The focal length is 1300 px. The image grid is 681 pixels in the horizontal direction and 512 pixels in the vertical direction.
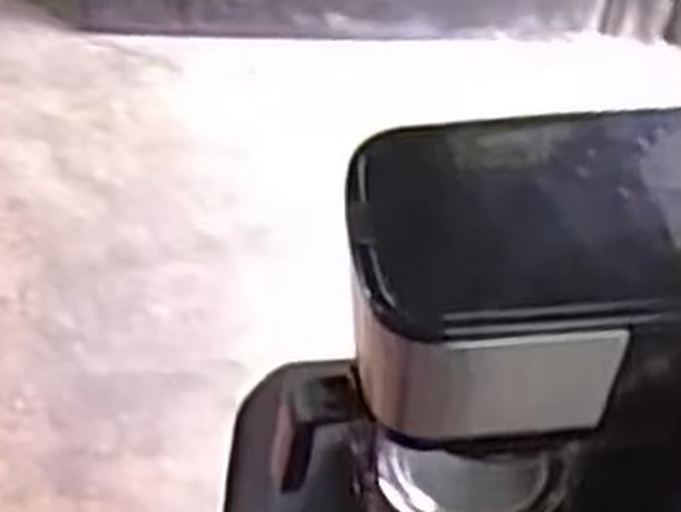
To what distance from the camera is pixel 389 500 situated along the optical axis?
29.11 inches

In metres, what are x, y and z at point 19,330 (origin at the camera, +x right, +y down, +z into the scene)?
(-0.418, 0.096, 1.664)

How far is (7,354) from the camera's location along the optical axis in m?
1.652

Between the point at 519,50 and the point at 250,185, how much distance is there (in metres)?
0.536

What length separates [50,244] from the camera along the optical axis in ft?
5.804

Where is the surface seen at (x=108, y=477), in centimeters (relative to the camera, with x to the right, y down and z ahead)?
(-28.3, 27.0, 155.7)

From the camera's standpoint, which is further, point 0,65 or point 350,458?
point 0,65

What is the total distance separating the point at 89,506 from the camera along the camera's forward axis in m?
1.521

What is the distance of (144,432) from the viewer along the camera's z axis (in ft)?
5.235

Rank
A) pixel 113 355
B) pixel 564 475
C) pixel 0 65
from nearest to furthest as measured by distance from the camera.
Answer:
1. pixel 564 475
2. pixel 113 355
3. pixel 0 65

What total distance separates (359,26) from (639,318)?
1461 mm

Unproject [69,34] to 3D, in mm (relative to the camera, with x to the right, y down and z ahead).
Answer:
(-403, -328, 1923)

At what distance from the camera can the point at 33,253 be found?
5.728ft

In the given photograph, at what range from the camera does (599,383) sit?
1.993ft

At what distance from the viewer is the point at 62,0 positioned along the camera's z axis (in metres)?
2.053

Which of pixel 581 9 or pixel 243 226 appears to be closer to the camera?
pixel 243 226

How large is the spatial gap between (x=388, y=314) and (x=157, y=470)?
1042mm

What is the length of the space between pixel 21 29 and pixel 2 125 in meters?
0.188

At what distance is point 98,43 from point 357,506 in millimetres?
1306

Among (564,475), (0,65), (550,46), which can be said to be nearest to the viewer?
(564,475)

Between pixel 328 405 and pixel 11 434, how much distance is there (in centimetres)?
99.5

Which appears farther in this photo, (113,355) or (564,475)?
(113,355)

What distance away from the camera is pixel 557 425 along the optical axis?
2.065ft
